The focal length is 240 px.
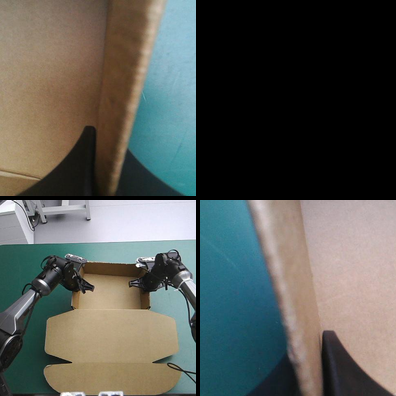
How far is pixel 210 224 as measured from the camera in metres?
0.223

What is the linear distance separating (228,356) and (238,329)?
0.027 meters

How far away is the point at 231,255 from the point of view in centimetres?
22.3

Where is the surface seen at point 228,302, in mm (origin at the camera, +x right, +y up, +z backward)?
(-64, -4, -226)

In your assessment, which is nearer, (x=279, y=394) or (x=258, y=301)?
(x=279, y=394)

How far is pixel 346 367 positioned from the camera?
83mm

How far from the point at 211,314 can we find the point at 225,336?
24 mm

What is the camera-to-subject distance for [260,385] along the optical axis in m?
0.075

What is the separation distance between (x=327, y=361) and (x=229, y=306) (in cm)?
15.6

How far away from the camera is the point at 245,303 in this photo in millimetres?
225

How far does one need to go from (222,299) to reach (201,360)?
0.059 m

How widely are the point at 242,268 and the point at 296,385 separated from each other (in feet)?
0.544

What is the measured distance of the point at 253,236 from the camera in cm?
21.9

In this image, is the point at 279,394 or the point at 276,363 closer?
the point at 279,394

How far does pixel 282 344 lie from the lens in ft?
0.735

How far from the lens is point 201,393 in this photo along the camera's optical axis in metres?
0.236

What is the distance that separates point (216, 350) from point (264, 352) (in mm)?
44

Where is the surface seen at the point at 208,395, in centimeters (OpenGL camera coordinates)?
(-8.2, -9.0, -23.5)

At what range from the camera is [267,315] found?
223mm

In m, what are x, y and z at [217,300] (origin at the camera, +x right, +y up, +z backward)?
(-0.074, -0.002, -0.227)
